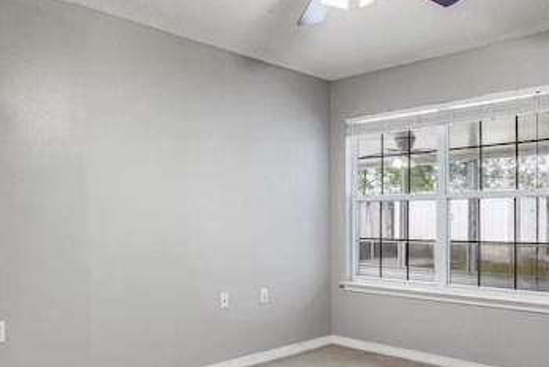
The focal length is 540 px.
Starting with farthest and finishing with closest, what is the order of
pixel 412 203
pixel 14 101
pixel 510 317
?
pixel 412 203 → pixel 510 317 → pixel 14 101

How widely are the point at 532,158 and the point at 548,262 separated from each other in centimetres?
75

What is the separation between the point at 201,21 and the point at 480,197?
7.77 ft

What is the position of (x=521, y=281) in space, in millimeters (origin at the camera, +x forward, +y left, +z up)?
(3841, -1816, -720)

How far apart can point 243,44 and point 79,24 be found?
3.72 feet

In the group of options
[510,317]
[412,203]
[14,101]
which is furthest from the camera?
[412,203]

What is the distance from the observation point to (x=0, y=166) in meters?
3.00

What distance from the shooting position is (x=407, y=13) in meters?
3.38

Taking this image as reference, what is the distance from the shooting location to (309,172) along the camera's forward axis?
15.6 feet

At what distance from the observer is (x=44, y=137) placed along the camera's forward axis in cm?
319

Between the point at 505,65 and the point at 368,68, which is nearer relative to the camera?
the point at 505,65

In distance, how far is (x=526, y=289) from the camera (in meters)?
3.82

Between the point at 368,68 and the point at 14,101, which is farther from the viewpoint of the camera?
the point at 368,68

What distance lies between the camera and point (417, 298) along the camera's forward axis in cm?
420

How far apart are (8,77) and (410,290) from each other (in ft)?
10.3

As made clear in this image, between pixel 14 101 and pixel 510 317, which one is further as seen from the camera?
pixel 510 317

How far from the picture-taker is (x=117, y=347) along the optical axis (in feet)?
11.1

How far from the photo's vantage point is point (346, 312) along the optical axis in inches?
185

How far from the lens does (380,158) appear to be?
4.75 m

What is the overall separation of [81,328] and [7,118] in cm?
126

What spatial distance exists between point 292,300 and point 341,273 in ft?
1.84

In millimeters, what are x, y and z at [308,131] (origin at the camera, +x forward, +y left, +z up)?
(4764, -302, 443)

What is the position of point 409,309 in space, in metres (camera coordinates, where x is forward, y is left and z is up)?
(4.25, -1.09, -1.02)
